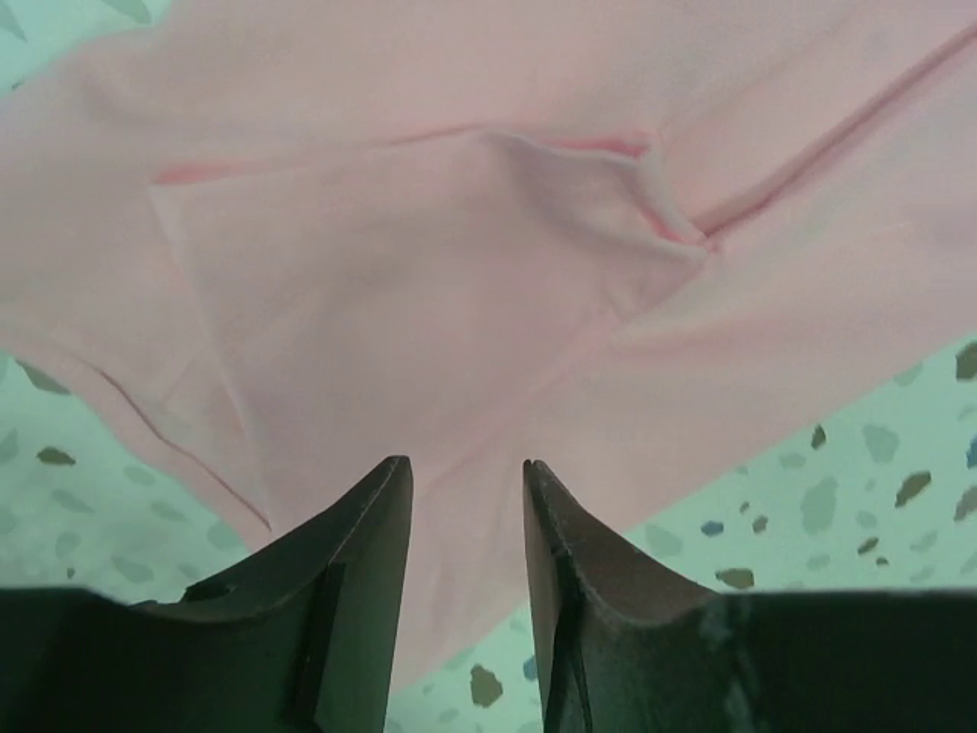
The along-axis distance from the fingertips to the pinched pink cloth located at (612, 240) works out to 8.6 centimeters.
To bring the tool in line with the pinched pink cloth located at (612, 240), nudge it right.
